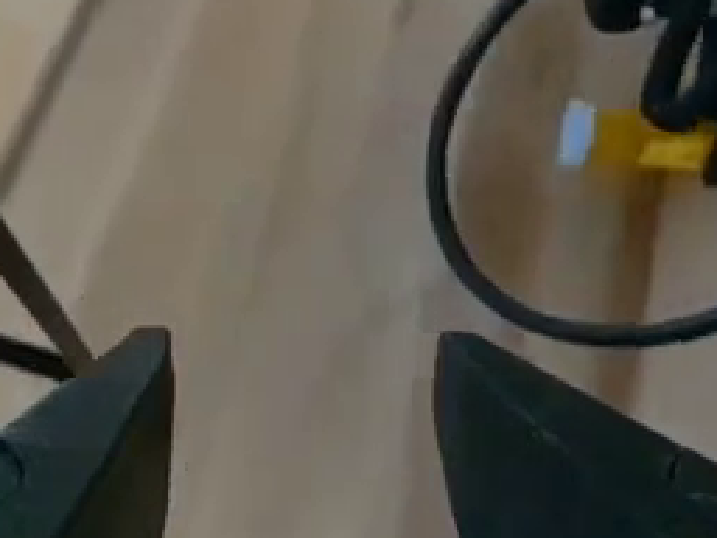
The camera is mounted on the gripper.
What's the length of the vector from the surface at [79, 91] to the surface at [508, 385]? 35.5 centimetres
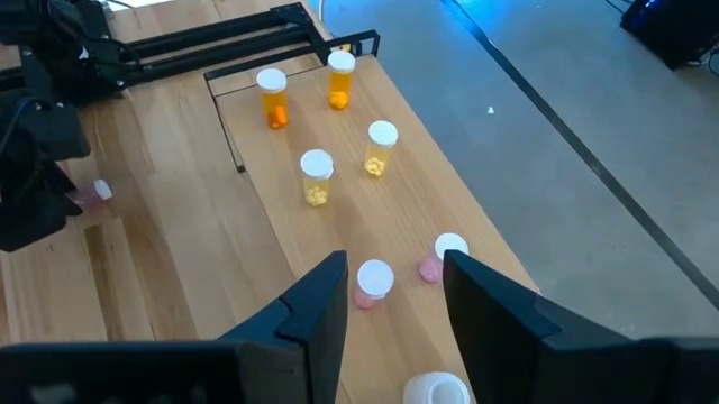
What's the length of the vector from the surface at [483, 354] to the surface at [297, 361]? 4.5 centimetres
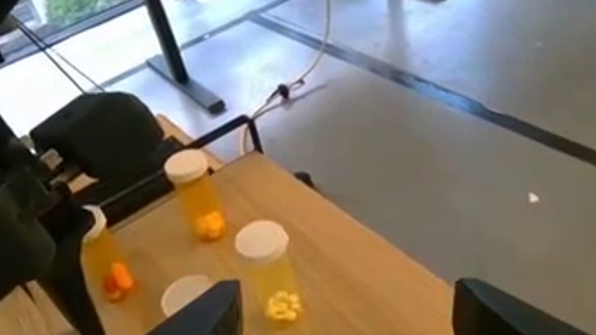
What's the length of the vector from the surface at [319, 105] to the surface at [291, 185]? 200.3 centimetres
